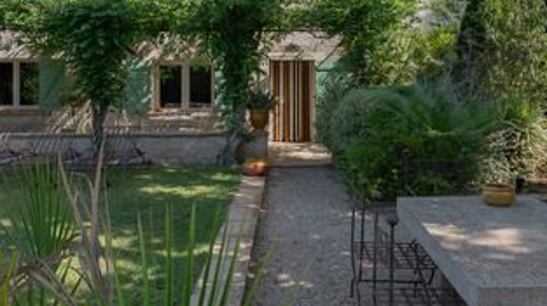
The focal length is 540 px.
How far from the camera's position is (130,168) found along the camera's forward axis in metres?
10.0

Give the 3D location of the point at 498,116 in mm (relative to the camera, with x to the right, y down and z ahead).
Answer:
(3016, -502, 7031)

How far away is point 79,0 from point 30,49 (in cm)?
213

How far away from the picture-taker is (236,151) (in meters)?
10.7

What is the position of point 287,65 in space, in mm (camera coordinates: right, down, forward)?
(394, -2310, 13905)

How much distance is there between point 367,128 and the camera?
761 centimetres

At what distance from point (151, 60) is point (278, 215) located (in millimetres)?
7518

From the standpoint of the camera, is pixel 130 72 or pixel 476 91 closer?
pixel 476 91

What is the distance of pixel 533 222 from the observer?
12.1 feet

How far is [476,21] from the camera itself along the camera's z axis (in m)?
9.16

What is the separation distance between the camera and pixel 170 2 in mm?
10380

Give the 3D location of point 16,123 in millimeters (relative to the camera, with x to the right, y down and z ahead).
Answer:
(-5972, -781, 13207)

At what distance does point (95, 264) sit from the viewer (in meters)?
1.22

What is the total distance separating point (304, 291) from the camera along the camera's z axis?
4477mm

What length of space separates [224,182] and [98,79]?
3740 mm

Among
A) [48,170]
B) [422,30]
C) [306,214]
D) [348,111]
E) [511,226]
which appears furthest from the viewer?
[422,30]

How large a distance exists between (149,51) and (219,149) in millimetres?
3092

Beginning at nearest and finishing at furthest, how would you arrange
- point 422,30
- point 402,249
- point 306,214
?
1. point 402,249
2. point 306,214
3. point 422,30

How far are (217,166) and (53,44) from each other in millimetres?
4347

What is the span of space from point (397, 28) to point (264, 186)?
437 cm

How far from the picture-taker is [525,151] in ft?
25.4

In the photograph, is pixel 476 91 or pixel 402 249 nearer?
pixel 402 249

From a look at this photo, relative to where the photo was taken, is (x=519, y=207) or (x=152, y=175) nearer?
(x=519, y=207)
